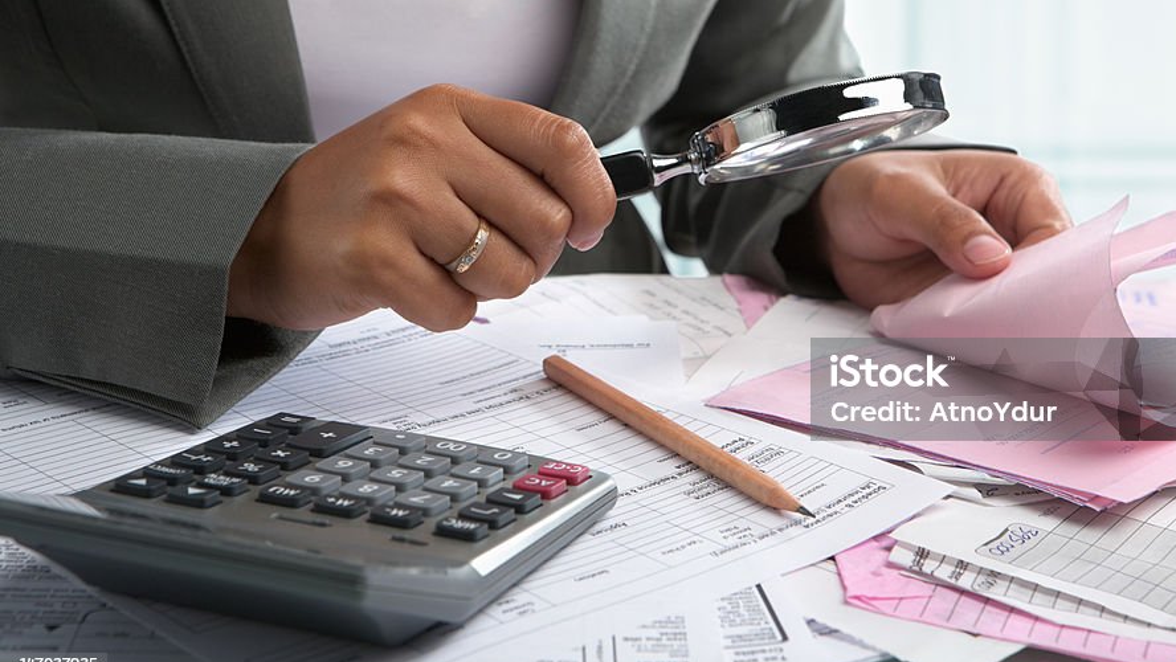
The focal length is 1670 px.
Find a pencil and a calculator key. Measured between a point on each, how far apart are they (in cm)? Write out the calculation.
Pencil: at (672, 437), depth ≈ 68.2 cm
Calculator key: at (330, 438), depth ≈ 62.8 cm
Difference in the image plane ≈ 12.9 cm
Depth difference = 68.2 - 62.8 = 5.4 cm
Distance = √(difference in the image plane² + depth difference²) = √(12.9² + 5.4²) = 14.0 cm
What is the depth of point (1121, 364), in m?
0.719
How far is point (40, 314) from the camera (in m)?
0.728
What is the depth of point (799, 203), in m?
0.978
